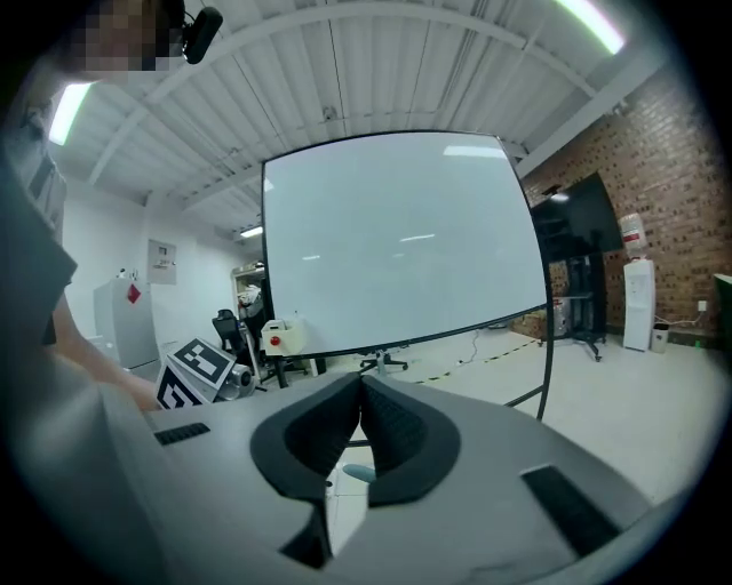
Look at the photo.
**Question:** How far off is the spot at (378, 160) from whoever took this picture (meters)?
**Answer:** 0.555 m

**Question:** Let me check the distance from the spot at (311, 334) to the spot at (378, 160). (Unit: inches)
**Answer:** 26.8 in

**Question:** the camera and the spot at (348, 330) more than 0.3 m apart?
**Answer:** Yes

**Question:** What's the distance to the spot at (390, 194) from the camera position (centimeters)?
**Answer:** 55.7 cm

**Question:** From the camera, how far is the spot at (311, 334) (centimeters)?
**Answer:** 57.0 cm

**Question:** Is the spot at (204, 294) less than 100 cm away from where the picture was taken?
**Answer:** No

